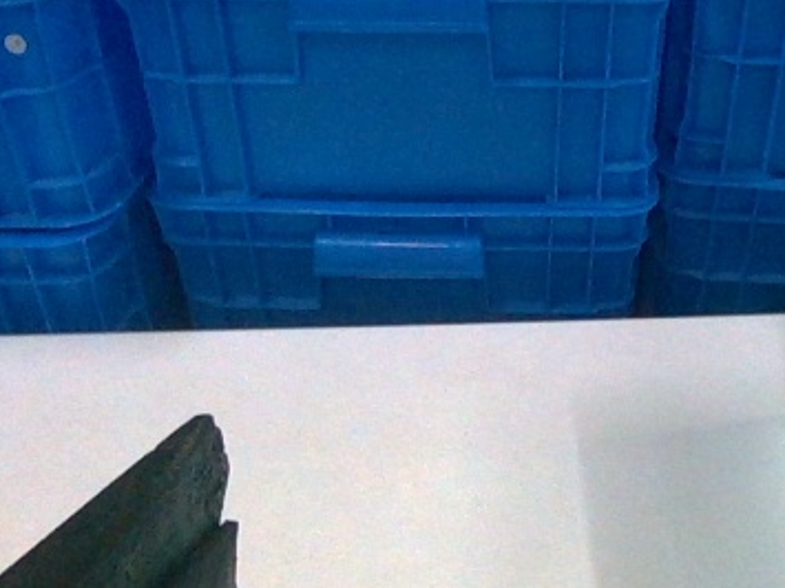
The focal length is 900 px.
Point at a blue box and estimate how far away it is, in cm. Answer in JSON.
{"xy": [476, 65], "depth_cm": 49.3}
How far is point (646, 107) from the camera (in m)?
0.52
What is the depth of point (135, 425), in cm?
45.1
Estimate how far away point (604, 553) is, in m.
0.38
